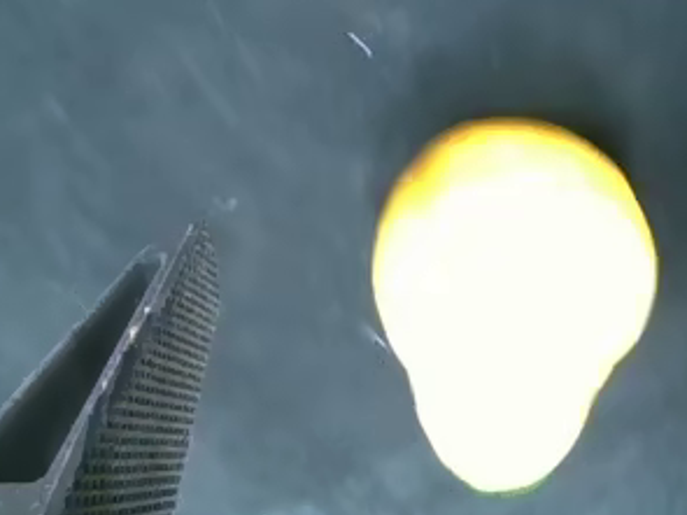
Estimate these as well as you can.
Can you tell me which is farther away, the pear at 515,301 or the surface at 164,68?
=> the surface at 164,68
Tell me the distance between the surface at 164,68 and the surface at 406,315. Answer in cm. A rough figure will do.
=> approx. 9 centimetres
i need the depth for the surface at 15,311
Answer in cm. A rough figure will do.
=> approx. 26 centimetres
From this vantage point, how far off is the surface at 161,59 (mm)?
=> approx. 205 millimetres
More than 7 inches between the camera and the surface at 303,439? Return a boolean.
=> true
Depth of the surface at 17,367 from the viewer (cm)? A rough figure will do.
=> approx. 27 centimetres
